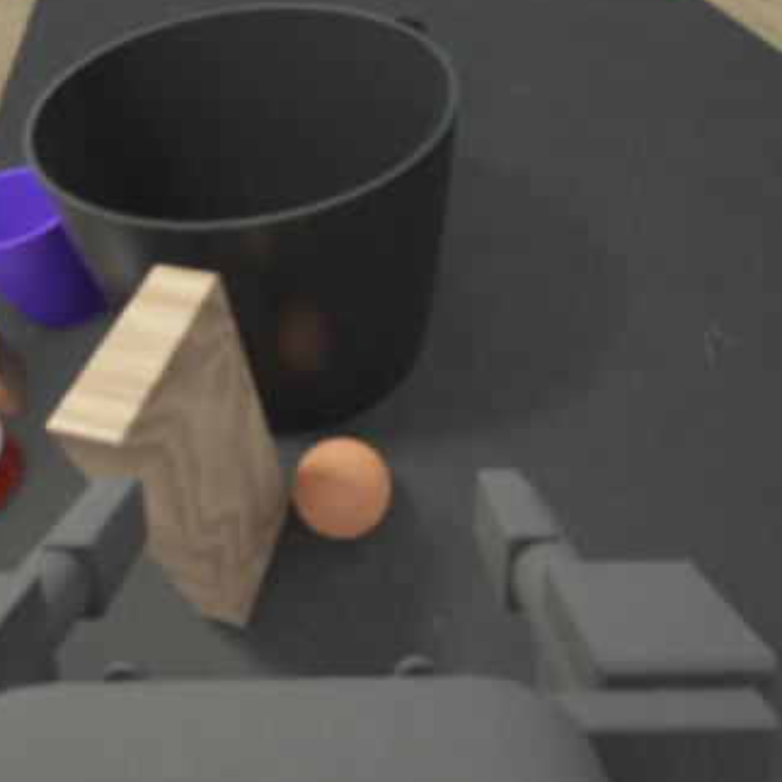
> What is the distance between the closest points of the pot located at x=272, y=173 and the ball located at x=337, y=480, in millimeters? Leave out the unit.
31
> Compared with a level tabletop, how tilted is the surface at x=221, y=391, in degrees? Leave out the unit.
90
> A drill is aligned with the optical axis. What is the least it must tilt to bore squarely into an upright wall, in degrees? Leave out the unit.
53
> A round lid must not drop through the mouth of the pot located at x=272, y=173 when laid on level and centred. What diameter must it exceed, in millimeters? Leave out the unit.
231
